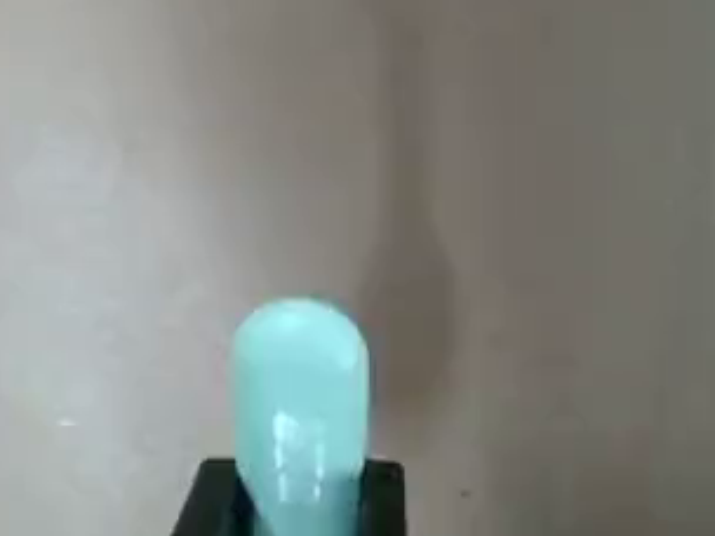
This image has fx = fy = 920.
[request] I wonder if the spot at (676, 295) is further away from the camera than the spoon at (299, 403). (yes/no)
[reply] Yes.
[request] Find the distance between the spot at (92, 165) and the camera. (Unit: inches) Digits only.
[reply] 10.9
[request] Measure the spoon at (299, 403) to the spot at (55, 45), straight line. (Unit: inches) Digits only.
[reply] 6.9
[request] How far into the scene is the spot at (250, 485), counting from the camera? (Unit: inches) Digits only.
[reply] 5.7
[request] Tell me by how much the spot at (78, 438) is farther from the camera than the spot at (250, 41). (Unit: inches) Digits only.
[reply] 1.6
[request] how about the spot at (709, 45), is it farther than 20 inches from the camera
(yes/no)
[reply] No.
